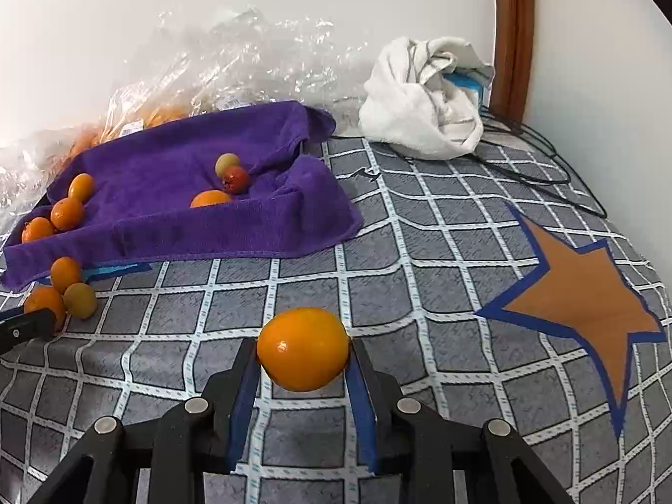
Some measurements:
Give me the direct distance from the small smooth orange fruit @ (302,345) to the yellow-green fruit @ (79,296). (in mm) 181 mm.
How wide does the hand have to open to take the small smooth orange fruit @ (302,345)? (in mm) 32 mm.
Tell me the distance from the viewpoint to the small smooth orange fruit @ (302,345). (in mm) 102 mm.
